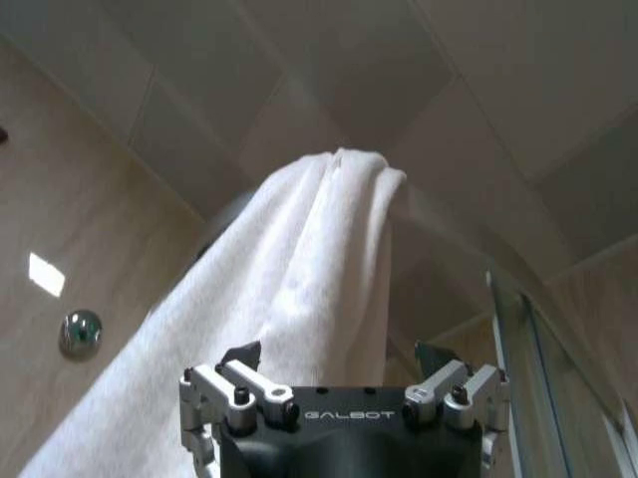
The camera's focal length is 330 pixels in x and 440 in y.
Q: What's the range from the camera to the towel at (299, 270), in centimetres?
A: 33.7
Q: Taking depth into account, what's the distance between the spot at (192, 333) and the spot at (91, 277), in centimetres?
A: 80.4
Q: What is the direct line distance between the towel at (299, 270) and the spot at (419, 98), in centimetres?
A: 62.3
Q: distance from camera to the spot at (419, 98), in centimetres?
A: 81.3
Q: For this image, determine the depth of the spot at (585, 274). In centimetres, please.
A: 91.7
